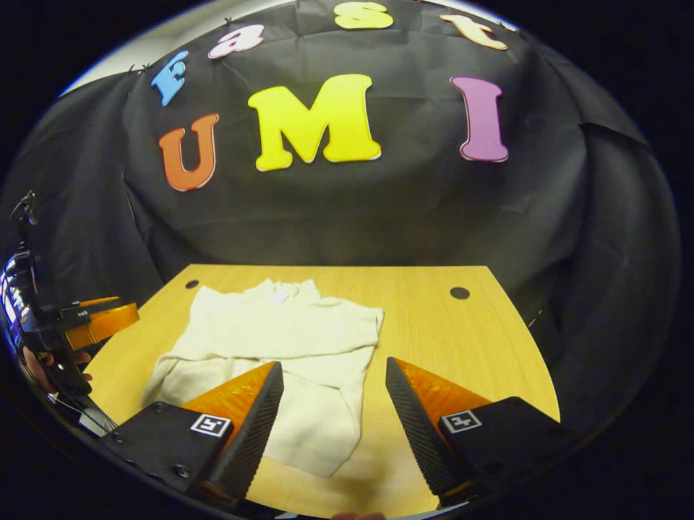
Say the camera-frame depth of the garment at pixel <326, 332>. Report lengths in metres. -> about 0.460 m
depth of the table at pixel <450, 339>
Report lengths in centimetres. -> about 42.2 cm
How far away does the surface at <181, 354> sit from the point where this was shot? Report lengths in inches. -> about 14.8 in
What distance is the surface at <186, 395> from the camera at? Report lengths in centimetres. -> about 28.2 cm
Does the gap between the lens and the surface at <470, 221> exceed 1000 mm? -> no
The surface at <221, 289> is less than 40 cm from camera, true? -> no
